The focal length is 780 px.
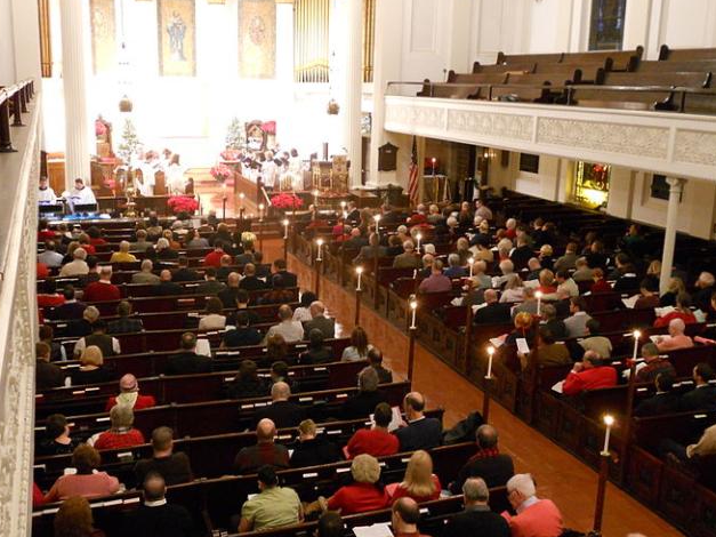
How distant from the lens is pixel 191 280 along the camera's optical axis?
38.9ft

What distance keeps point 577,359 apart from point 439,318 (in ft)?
8.37

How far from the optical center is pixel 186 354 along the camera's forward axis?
8.48 m

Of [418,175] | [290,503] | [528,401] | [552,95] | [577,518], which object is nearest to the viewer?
[290,503]

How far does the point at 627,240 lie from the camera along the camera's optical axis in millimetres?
15376

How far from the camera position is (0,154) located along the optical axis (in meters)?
5.45

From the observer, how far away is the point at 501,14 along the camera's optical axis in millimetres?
24220

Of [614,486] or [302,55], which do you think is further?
[302,55]

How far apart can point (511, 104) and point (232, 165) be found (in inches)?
517

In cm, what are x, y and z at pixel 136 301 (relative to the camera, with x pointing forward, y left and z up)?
(1089, 314, -46)

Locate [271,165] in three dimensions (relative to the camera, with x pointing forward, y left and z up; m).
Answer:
(24.25, 2.72, 3.23)

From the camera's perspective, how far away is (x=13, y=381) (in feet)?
7.37

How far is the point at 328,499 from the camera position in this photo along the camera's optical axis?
6103mm

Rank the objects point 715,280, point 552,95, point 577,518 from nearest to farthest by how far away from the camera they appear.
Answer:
point 577,518 → point 715,280 → point 552,95

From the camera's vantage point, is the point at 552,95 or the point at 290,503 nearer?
the point at 290,503

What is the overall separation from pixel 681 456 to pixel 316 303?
4.63 m

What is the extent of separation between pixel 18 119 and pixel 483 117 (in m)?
11.5

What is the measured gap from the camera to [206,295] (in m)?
11.3

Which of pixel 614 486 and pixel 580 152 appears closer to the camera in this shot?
pixel 614 486

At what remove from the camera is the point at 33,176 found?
6.89 meters

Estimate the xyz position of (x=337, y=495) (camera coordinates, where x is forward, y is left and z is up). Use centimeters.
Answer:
(593, 16, -174)

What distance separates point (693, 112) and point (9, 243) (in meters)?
12.4

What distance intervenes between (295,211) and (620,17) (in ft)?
31.3
